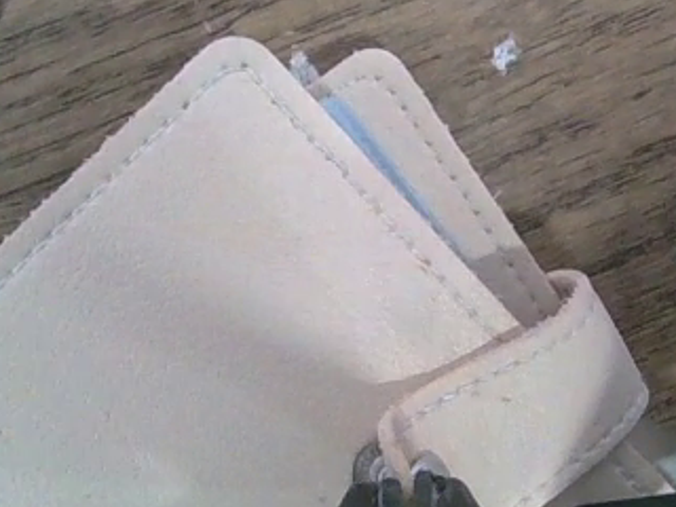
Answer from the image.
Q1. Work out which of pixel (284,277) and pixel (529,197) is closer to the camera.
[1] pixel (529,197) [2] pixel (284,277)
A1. [2]

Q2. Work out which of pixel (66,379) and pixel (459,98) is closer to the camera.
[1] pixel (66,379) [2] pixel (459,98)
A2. [1]

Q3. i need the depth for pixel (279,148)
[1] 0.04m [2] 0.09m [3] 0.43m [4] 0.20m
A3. [2]

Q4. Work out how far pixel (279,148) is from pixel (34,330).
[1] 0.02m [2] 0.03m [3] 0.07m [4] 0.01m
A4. [2]

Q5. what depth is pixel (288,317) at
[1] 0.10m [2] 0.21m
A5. [1]

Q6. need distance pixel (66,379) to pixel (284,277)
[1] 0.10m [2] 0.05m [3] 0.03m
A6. [3]

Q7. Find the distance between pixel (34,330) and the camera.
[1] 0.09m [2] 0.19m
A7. [1]

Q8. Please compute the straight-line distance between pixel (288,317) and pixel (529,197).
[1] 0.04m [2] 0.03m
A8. [1]

